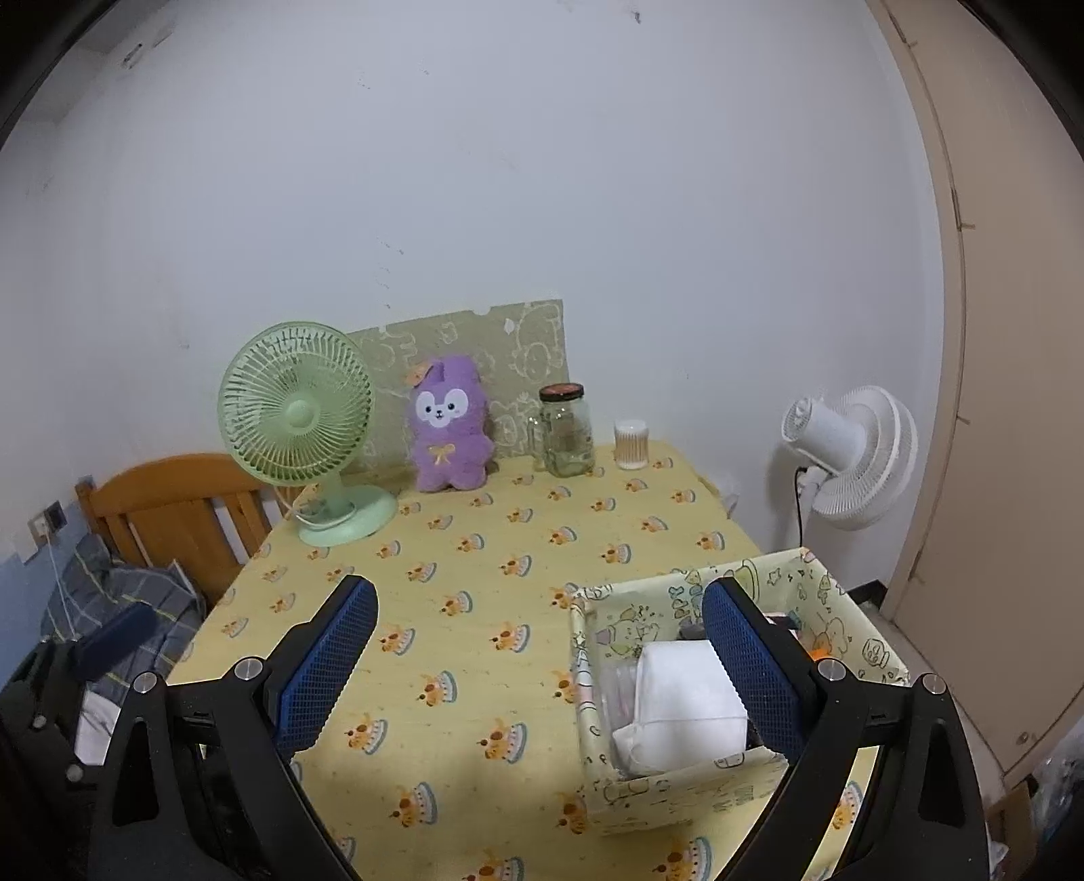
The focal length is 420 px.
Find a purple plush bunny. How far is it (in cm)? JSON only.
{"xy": [449, 451], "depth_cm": 64.6}
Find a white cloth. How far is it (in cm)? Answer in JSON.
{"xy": [690, 717], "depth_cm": 18.9}
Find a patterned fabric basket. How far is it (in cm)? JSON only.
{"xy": [615, 619], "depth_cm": 28.3}
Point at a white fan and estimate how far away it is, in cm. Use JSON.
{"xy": [860, 442], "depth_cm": 59.1}
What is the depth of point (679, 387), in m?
0.742
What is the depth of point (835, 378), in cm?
74.4
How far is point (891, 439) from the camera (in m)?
0.523
